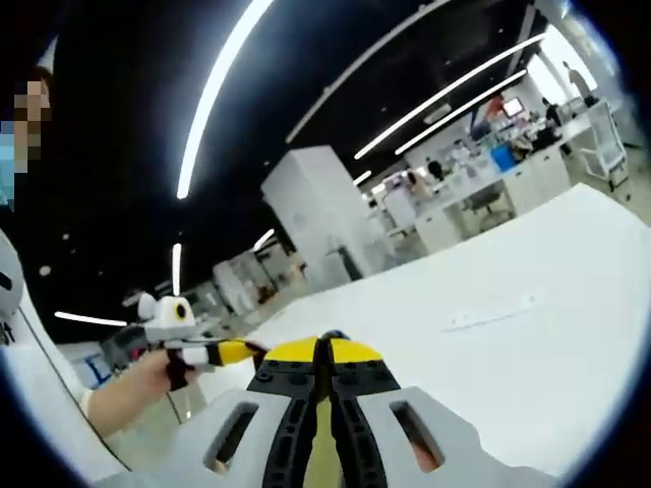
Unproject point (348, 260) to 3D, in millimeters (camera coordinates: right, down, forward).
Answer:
(368, 236, 3019)

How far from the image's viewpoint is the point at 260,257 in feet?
22.30

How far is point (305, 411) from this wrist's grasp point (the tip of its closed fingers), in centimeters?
7.8

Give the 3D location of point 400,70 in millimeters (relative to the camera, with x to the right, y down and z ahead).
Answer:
(1221, -2712, 2403)

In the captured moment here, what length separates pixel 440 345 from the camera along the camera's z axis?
1.425ft

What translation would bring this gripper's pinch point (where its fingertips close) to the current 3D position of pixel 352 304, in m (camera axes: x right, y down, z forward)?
(0.149, 0.266, 0.983)

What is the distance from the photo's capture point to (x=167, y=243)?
3.95 m

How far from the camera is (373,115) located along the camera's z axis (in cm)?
356.2

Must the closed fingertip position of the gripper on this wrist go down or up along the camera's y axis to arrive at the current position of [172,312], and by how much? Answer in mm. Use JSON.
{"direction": "down", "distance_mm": 42}

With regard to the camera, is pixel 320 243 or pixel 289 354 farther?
pixel 320 243

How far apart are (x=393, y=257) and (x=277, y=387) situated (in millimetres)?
3156

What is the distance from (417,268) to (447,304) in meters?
0.45

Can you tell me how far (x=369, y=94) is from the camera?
9.237 ft

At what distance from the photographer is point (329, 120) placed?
3120 millimetres

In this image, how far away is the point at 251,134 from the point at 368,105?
6.757ft

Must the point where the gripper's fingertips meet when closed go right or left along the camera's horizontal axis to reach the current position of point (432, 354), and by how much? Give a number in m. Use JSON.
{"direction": "right", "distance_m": 0.256}

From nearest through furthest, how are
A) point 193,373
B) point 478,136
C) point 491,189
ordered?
point 193,373 → point 491,189 → point 478,136

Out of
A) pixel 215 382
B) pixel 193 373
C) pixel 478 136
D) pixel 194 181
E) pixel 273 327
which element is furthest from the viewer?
pixel 478 136

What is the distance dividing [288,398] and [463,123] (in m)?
8.36

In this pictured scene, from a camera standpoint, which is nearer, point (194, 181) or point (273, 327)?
point (273, 327)

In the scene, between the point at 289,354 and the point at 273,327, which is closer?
the point at 289,354

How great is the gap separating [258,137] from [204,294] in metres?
5.04

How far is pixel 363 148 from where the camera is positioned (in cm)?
493.8

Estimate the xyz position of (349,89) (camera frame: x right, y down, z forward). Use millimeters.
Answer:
(393, -2224, 2530)

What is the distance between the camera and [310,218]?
329.5 cm

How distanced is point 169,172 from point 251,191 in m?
1.89

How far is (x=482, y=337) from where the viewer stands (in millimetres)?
354
